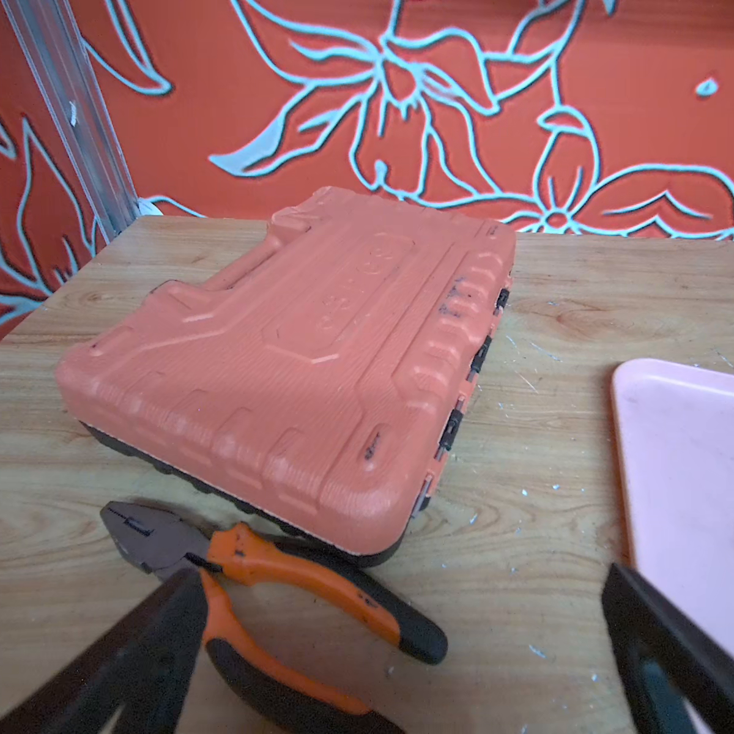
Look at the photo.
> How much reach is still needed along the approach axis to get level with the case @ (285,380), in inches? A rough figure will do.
4
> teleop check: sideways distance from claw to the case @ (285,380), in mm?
left 56
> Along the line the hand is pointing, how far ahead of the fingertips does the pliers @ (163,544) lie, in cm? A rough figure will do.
6
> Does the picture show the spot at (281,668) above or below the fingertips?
below
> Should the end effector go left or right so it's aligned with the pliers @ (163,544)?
left
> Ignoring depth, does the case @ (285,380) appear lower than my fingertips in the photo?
no
